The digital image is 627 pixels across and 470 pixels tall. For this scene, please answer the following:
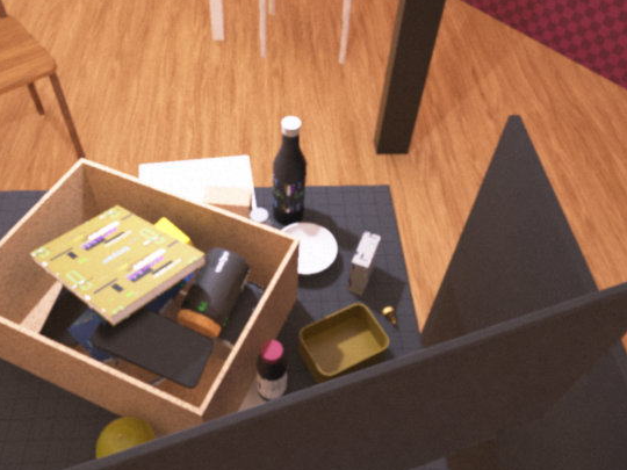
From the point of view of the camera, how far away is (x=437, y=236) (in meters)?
2.14

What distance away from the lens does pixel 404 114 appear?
87.60 inches

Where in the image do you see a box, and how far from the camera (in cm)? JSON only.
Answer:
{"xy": [364, 264], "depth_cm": 95.5}

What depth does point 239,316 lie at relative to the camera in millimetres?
901

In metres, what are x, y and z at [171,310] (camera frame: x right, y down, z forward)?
(-0.241, 0.128, 0.975)

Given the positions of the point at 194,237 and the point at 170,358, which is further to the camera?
the point at 194,237

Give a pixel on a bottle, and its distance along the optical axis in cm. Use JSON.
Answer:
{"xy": [272, 371], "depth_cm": 81.0}

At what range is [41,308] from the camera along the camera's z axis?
0.96m

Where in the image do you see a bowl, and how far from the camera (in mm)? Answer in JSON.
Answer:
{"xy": [312, 247], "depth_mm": 1073}

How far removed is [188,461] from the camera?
0.41 metres

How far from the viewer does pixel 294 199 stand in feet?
3.44

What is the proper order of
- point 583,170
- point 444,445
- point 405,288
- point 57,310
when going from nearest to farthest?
point 444,445 < point 57,310 < point 405,288 < point 583,170

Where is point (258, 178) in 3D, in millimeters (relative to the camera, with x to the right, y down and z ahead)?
(-218, -225, 2271)

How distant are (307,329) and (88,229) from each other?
0.38 meters

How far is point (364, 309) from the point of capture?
958 millimetres

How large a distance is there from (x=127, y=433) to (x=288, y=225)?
0.48m

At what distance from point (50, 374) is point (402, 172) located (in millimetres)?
1722

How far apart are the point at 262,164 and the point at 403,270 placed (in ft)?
4.47

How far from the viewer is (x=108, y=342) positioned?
781 mm
